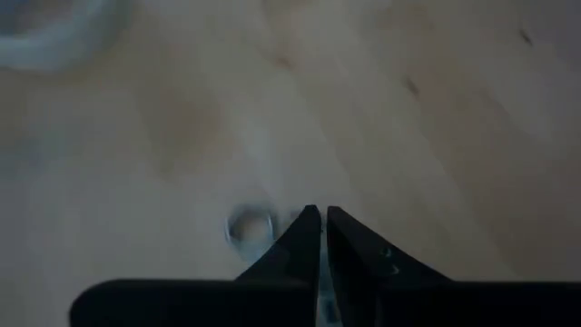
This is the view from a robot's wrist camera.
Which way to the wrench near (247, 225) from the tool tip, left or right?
Left.

